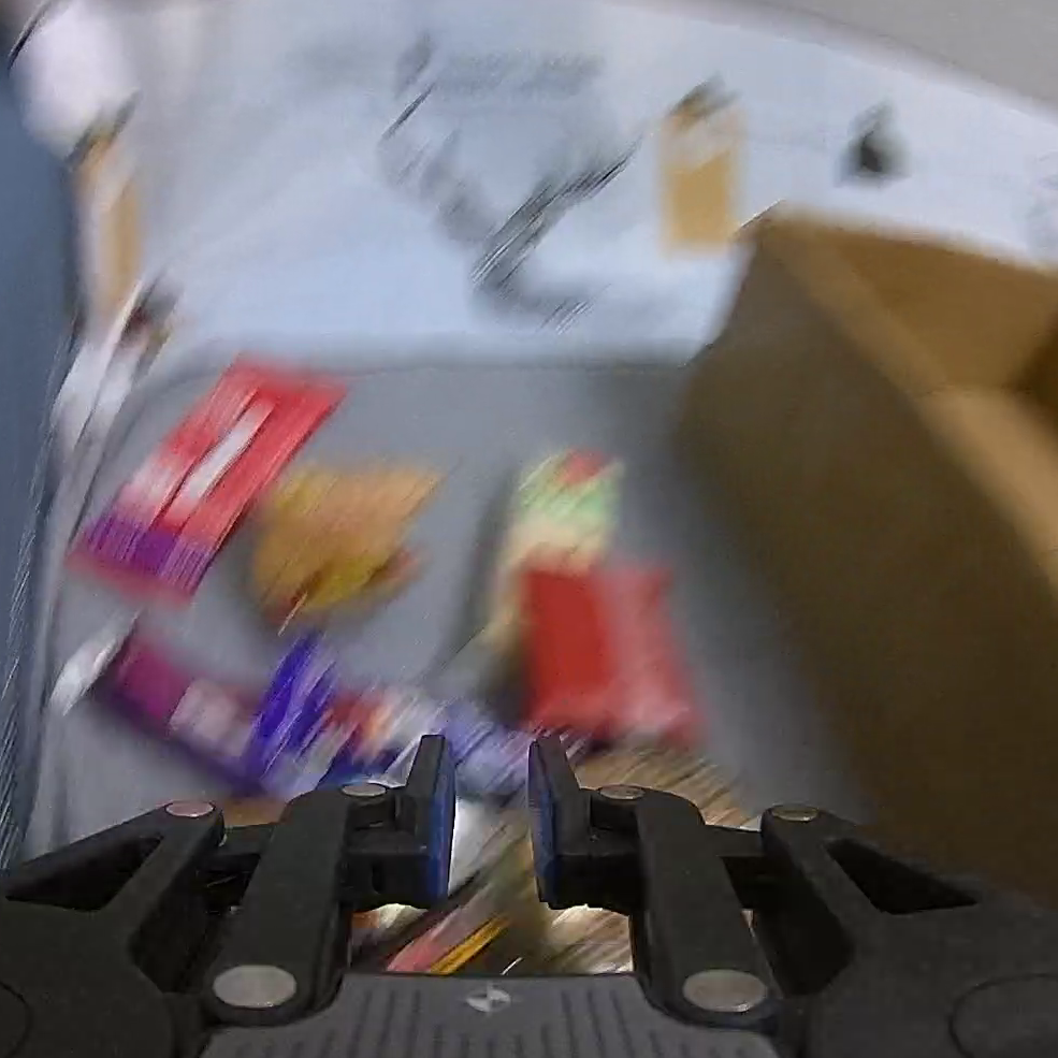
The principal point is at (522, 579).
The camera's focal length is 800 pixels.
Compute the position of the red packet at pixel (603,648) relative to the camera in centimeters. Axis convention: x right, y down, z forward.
(3.5, 2.6, 25.6)
